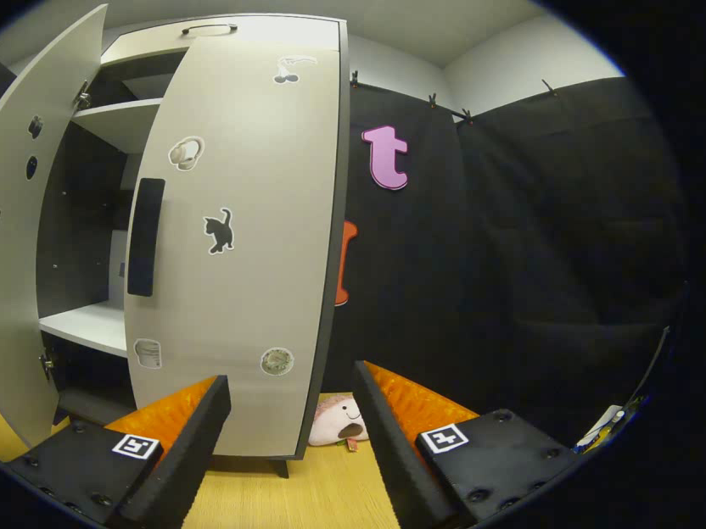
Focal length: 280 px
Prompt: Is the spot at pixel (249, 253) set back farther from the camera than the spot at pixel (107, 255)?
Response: nope

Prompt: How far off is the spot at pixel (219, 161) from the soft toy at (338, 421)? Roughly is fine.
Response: ~67 cm

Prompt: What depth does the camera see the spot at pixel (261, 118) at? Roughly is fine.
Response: ~29 cm

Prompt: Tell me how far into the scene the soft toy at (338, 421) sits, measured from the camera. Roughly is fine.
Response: ~57 cm

